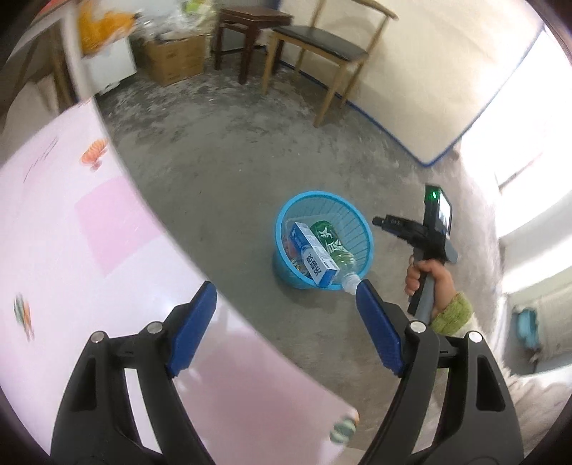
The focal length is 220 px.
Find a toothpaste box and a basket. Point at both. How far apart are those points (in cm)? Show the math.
Toothpaste box: at (322, 268), depth: about 43.9 cm
Basket: at (310, 207), depth: about 59.0 cm
Gap in the image plane: about 13.8 cm
Depth gap = 59.0 - 43.9 = 15.1 cm
Distance = sqrt(gap in the image plane^2 + depth gap^2) = sqrt(13.8^2 + 15.1^2) = 20.5 cm
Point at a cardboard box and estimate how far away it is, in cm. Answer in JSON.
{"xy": [175, 60], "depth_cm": 82.5}
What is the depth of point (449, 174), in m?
1.229
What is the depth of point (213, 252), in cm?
64.7
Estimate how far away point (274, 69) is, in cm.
115.9
